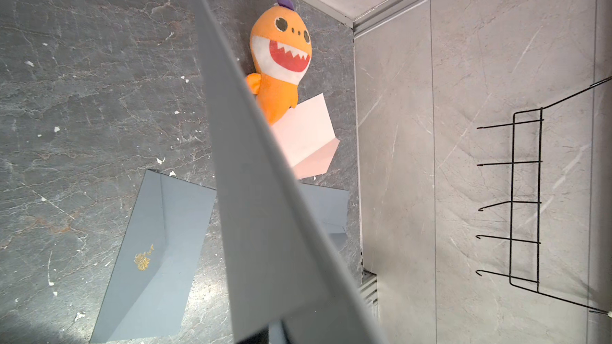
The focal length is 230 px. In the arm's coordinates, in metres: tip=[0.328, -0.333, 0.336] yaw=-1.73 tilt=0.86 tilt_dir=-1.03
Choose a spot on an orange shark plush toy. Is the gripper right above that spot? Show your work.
Orange shark plush toy: pixel (280, 59)
Spot straight below the gripper: (148, 228)
Gap right in the image ≈ 0.175 m
Gap up in the image ≈ 0.261 m
Image right, in the arm's axes = (cos(yaw), sin(yaw)) = (cos(-1.73), sin(-1.73)) = (-0.159, -0.987)
Image up, in the arm's axes = (-sin(yaw), cos(yaw)) = (0.987, -0.159)
Move = gap right · image right + gap up · image up = 0.175 · (-0.159, -0.987) + 0.261 · (0.987, -0.159) = (0.230, -0.214) m
Target = tip + move = (0.328, -0.333) + (0.230, -0.214) = (0.558, -0.547) m
Distance to move = √(0.230² + (-0.214)²) = 0.314 m
Lined up (within 0.02 m)? 0.314 ≥ 0.02, so no
